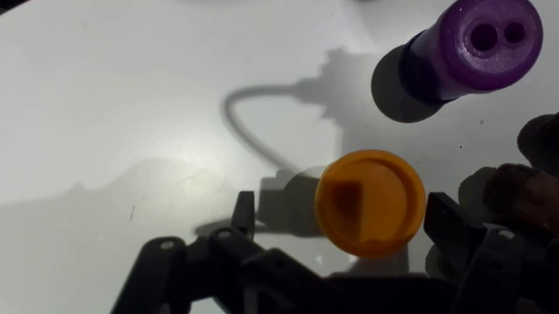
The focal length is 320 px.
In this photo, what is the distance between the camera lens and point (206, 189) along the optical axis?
8.29 inches

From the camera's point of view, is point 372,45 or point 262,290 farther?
point 372,45

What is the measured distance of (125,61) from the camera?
0.205m

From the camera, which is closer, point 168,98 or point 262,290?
point 262,290

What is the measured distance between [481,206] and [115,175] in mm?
240

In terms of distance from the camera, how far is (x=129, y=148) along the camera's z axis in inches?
8.26

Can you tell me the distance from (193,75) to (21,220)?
15.2cm

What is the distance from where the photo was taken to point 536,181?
0.173 m

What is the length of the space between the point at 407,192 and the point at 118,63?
190 millimetres

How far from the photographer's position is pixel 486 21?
14.4 cm

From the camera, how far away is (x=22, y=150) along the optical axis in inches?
8.33

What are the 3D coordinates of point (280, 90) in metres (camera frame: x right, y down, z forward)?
(0.000, -0.044, 0.205)

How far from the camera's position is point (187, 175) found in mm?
210

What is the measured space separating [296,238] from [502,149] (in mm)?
143

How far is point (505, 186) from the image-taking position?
7.08 inches

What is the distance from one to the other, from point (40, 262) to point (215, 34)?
0.194 metres

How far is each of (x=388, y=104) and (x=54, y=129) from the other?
0.217 metres

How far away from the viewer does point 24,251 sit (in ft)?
0.715

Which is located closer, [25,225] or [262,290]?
[262,290]

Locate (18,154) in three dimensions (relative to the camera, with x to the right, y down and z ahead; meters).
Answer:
(-0.173, -0.003, 0.212)

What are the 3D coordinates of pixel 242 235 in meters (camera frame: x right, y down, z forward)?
(-0.014, 0.028, 0.115)
